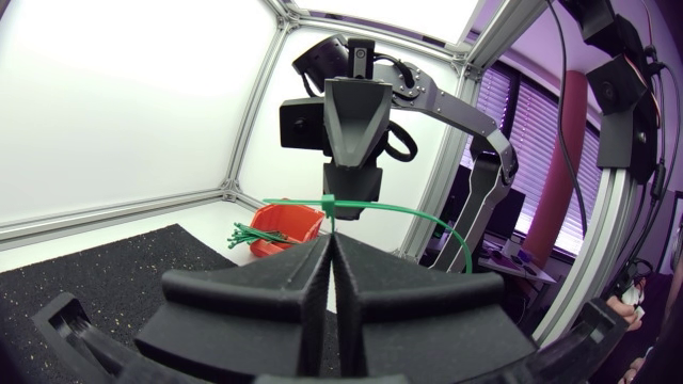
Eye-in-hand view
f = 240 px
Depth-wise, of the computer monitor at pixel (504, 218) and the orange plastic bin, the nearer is the orange plastic bin.
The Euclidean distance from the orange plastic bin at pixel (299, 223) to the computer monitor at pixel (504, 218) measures one hundred sixty-four centimetres.
